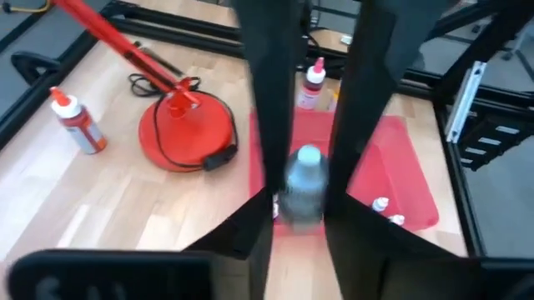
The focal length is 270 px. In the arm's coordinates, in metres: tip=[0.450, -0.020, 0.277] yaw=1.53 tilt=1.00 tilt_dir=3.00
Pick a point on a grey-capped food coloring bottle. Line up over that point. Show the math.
Grey-capped food coloring bottle: pixel (302, 185)
Going straight down, the gripper lands at: (294, 199)
Offset right in the image ≈ -0.005 m, ignoring height (the point only appears right of the landing spot because of the viewpoint)
Offset up in the image ≈ -0.008 m, ignoring height (the point only appears above the landing spot because of the viewpoint)
Image right, in the arm's axes = (cos(yaw), sin(yaw)) = (cos(1.53), sin(1.53)) = (0.041, 0.999)
Image up, in the arm's axes = (-sin(yaw), cos(yaw)) = (-0.999, 0.041)
Move = offset right × image right + offset up × image up = -0.005 × (0.041, 0.999) + (-0.008) × (-0.999, 0.041) = (0.008, -0.005) m
New position = tip + move = (0.450, -0.020) + (0.008, -0.005) = (0.458, -0.025) m
Length of the move = √(0.008² + (-0.005)²) = 0.009 m
Lined up to begin with (within 0.02 m)? 0.009 < 0.02, so yes
